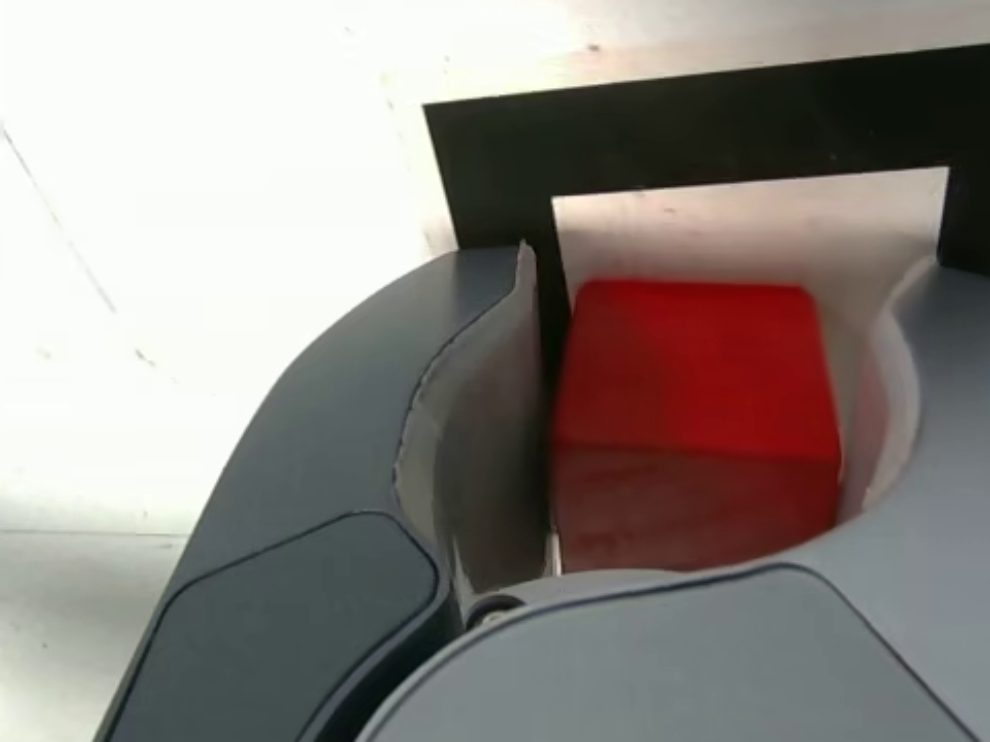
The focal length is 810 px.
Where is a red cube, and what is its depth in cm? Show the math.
Pixel: (694, 431)
Opposite edges: (553, 425), (836, 425)
Size in the image = 836 - 553 = 283 px
True size ≈ 4.0 cm
Depth = focal length × true size / size in the image = 810 × 4.0 / 283 = 11.4 cm
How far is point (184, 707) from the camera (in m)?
0.061
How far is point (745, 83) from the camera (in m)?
0.117
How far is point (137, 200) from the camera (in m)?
0.148
